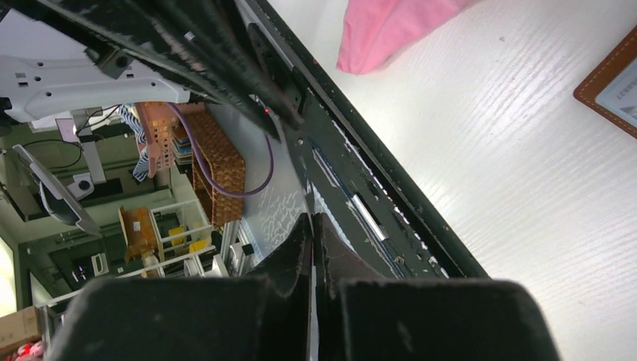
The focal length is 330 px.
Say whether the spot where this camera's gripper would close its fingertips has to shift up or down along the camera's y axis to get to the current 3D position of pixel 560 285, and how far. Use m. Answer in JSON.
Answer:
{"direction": "down", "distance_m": 0.062}

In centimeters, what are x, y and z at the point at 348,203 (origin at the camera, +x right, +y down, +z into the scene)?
(4.3, 2.9, 44.1)

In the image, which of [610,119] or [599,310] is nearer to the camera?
[610,119]

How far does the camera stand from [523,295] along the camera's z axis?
3.3cm

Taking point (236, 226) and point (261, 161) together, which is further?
point (236, 226)

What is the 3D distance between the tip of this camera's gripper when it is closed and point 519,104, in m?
0.192

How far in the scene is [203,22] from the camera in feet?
0.357

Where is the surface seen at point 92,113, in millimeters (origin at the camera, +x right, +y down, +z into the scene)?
(-551, -166, 789)

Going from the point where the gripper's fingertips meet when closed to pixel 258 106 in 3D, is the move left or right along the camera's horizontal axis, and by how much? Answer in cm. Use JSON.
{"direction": "left", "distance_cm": 2.1}

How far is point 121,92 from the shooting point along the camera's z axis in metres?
0.406

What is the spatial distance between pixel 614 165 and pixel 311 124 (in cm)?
34.5

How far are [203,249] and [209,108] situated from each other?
13.345 feet

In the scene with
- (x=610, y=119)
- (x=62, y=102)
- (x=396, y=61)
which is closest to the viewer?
(x=610, y=119)

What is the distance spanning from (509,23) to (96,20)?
254 mm

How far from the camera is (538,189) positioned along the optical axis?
242 millimetres

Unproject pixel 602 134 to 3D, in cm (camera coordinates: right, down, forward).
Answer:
(18.1, -3.0, 20.3)

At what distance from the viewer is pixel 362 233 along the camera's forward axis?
1.418ft

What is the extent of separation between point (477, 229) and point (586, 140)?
0.368 feet

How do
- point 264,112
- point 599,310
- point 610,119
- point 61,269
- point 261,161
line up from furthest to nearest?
1. point 61,269
2. point 261,161
3. point 599,310
4. point 610,119
5. point 264,112

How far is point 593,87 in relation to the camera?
0.649 ft

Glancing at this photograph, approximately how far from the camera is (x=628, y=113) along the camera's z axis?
0.184m

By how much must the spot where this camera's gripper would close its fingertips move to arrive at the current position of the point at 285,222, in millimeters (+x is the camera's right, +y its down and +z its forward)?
(-59, 62, 483)

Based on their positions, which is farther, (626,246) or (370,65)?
(370,65)

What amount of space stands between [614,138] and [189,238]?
515.6cm

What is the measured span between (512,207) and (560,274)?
5.9cm

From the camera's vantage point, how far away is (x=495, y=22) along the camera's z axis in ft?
0.788

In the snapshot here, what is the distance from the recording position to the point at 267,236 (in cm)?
74.2
